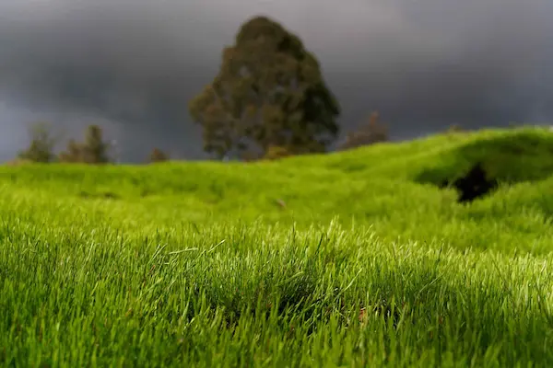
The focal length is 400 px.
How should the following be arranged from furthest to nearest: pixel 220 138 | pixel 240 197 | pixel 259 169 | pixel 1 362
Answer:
pixel 220 138 > pixel 259 169 > pixel 240 197 > pixel 1 362

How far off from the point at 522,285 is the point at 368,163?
41.1ft

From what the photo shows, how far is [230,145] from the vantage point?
41344 mm

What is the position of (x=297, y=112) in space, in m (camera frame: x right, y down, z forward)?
(2.00, -6.88, 38.47)

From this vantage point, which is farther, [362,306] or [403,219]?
[403,219]

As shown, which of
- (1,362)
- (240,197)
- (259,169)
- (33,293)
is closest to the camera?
(1,362)

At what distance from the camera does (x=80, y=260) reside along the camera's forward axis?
2182 mm

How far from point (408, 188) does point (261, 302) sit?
305 inches

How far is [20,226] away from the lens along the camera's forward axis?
3.26m

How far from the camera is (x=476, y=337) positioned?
163 centimetres

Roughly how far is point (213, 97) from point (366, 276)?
40938 mm

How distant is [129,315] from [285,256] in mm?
962

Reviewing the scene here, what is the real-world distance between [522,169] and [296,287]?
32.9ft

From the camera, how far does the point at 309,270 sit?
2.21 m

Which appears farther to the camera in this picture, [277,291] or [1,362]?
[277,291]

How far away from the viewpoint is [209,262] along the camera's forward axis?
224cm

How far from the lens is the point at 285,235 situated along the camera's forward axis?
3461mm

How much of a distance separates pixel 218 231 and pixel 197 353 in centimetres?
182

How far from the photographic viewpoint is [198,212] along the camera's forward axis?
751cm

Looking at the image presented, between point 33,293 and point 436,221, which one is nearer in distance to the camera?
point 33,293

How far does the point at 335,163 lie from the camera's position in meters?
15.4

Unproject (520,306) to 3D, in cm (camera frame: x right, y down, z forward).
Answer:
(116, 59, 190)

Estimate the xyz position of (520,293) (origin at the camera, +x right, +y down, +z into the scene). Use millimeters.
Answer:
(1211, 543, 1983)
